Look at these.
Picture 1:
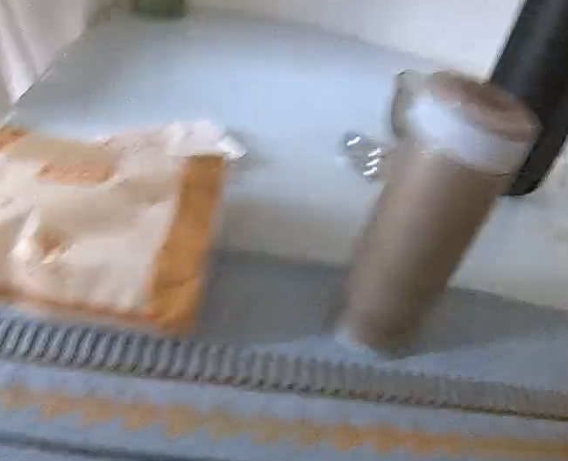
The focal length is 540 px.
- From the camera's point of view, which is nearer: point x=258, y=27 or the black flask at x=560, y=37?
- the black flask at x=560, y=37
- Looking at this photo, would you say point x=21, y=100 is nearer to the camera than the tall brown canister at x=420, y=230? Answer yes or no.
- no
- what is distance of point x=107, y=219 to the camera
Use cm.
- about 31.7 cm
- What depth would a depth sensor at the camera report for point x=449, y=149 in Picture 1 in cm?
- about 27.8 cm
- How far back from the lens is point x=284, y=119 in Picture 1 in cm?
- about 64.2 cm
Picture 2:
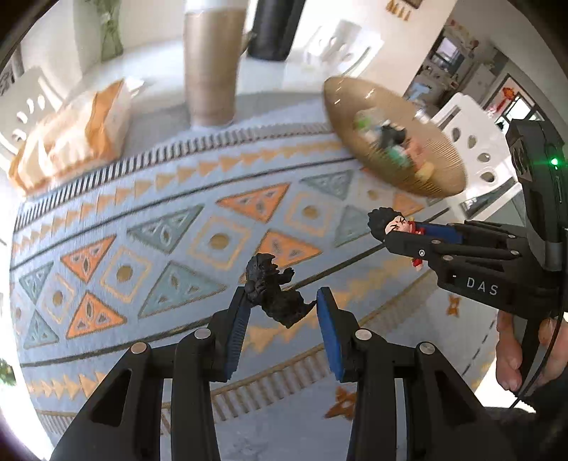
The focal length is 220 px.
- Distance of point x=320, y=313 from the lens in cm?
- about 10.7 cm
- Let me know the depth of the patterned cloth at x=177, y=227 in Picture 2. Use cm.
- about 19.5 cm
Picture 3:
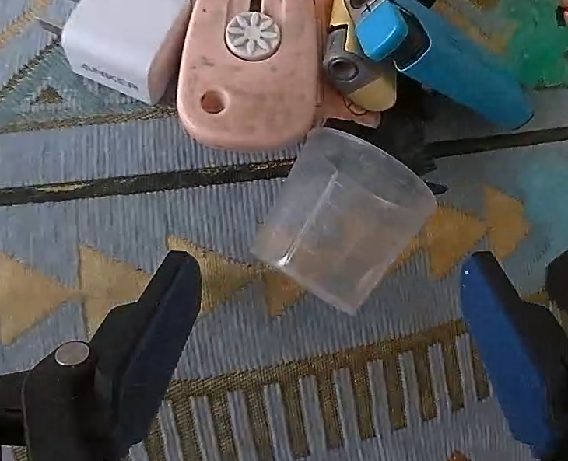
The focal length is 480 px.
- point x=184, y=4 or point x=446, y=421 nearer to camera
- point x=184, y=4
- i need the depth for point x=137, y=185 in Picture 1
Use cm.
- about 32.9 cm
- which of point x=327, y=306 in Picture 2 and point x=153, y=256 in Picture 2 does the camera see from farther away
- point x=153, y=256 in Picture 2
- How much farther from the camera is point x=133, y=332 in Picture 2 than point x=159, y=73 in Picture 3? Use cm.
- 2.5 cm
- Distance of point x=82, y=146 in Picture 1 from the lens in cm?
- about 37.1 cm
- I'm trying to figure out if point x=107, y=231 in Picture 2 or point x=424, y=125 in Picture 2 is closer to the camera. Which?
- point x=107, y=231 in Picture 2
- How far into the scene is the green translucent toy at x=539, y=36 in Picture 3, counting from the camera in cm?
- about 15.6 cm
